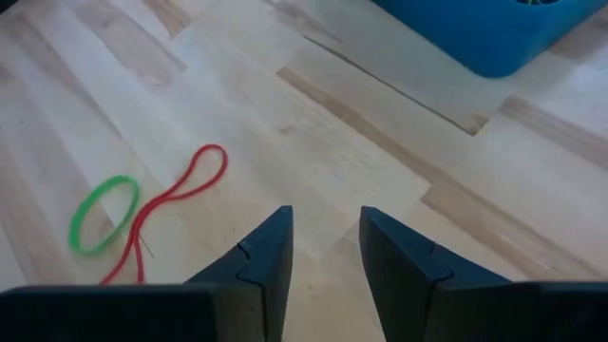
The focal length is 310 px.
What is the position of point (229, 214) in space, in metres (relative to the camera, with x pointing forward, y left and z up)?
(0.221, 0.052, -0.032)

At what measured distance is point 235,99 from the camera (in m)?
0.264

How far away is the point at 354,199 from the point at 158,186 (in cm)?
15.3

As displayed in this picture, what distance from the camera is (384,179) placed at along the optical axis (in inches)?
8.14

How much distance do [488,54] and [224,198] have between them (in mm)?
204

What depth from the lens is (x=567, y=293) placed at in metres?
0.035

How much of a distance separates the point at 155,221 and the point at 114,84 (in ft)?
0.543

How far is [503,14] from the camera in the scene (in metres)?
0.170

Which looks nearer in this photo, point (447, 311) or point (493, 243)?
point (447, 311)

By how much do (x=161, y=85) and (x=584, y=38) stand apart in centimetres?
33.9

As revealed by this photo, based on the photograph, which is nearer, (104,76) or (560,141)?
(560,141)

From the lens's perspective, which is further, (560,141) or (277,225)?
(560,141)

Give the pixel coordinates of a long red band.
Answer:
(167, 197)

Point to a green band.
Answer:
(103, 214)

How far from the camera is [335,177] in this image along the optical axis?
21.5 cm

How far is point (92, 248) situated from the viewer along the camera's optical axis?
23.5cm

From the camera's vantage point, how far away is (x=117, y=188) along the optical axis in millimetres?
253

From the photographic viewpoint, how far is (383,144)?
0.217 m

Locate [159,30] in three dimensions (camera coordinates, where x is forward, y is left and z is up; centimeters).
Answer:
(32.7, 15.2, 14.7)
